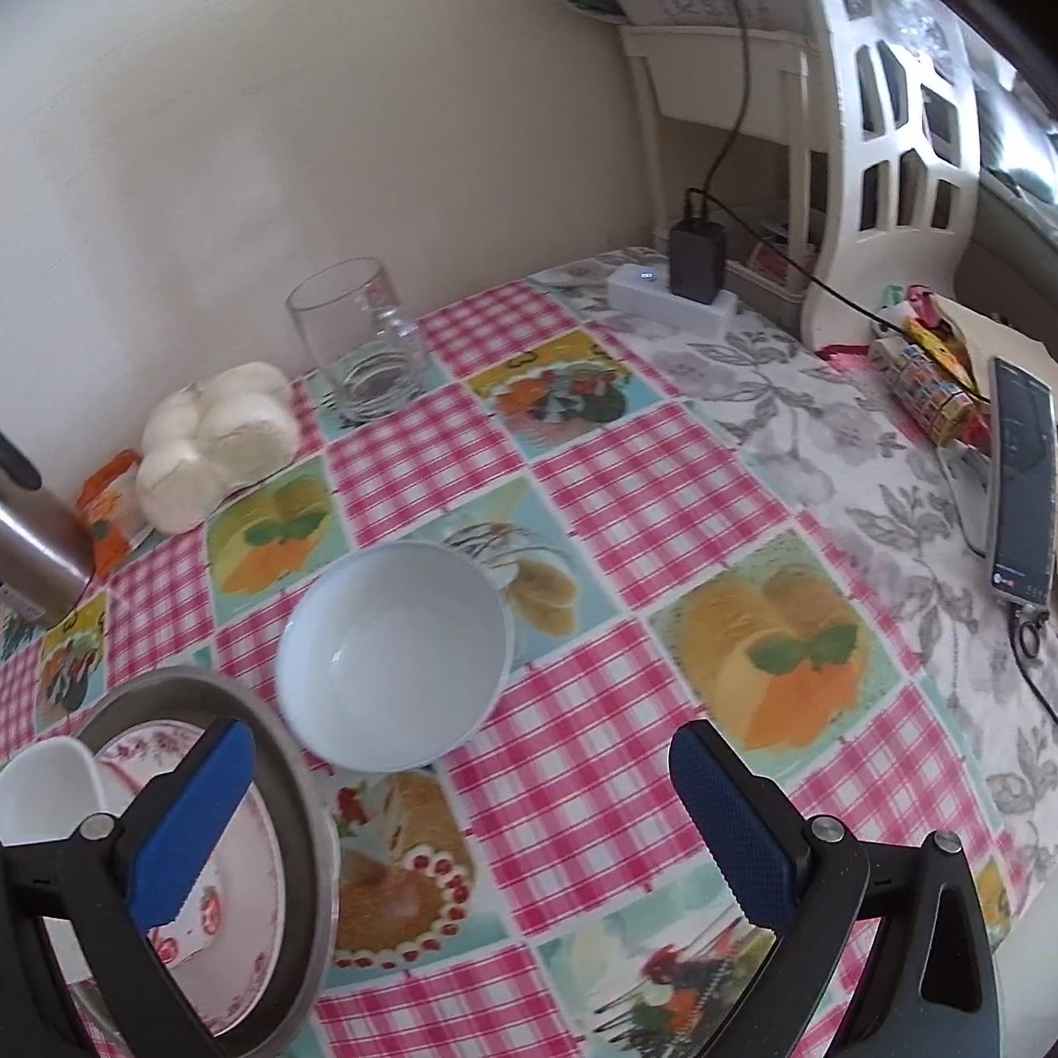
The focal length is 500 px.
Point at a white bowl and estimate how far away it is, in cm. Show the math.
Position in the image: (396, 648)
Edge pixels: (336, 764), (450, 548)
Apparent span = √((450 − 336)² + (764 − 548)²) = 244 px
Physical span ≈ 11.3 cm
Depth = focal length × physical span / apparent span = 500 × 11.3 / 244 = 23.2 cm
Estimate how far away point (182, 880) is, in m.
0.068
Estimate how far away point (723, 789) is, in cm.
7.9
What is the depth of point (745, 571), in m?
0.245
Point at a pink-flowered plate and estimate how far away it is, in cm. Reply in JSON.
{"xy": [225, 942], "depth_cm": 17.9}
